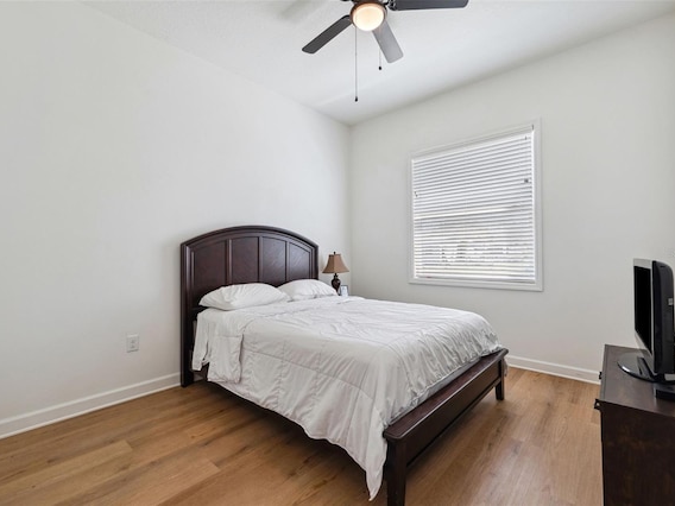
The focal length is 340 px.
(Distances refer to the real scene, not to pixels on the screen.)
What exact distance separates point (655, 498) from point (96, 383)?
3.04 metres

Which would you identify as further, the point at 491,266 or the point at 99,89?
the point at 491,266

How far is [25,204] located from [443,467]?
9.58ft

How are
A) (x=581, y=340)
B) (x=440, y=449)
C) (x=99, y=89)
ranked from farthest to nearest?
(x=581, y=340) → (x=99, y=89) → (x=440, y=449)

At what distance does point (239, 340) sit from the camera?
2228 mm

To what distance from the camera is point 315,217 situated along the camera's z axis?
13.5 ft

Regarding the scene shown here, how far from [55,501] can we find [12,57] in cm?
252

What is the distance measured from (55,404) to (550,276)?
13.0 ft

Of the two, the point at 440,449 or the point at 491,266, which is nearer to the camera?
the point at 440,449

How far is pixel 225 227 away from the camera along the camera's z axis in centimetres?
317

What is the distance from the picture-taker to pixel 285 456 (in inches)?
71.1

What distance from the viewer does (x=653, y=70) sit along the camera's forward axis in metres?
2.61

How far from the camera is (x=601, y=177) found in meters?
2.81

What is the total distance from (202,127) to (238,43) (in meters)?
0.77

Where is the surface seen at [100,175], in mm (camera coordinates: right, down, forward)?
(-1728, -567, 2403)

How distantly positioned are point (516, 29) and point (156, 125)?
2992 mm

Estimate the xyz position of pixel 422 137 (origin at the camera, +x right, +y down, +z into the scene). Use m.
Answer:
(0.97, -1.34, 3.89)

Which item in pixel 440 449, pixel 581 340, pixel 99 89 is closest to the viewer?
pixel 440 449

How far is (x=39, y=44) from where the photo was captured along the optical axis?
7.06 ft

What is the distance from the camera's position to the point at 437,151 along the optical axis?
3754mm

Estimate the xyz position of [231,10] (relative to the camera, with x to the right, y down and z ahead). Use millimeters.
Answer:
(-775, -1766, 2418)

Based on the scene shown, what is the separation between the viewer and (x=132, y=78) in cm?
259
